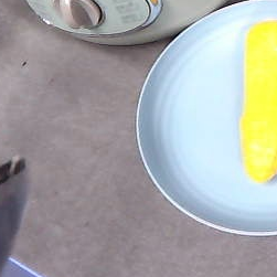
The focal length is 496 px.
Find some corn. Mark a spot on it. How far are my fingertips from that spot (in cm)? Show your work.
Where the fingertips would meet: at (204, 171), depth ≈ 13.4 cm
Corn: at (268, 99), depth ≈ 36.7 cm
Forward = object depth - fingertip depth = 36.7 - 13.4 = 23.3 cm
Right of the fingertips ≈ 4.7 cm
Down from the fingertips ≈ -0.8 cm
Straight-line distance = √(forward² + right² + down²) = √(23.3² + 4.7² + (-0.8)²) = 23.8 cm
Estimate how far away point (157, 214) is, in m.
0.379
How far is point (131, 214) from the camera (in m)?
0.384
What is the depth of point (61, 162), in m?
0.425
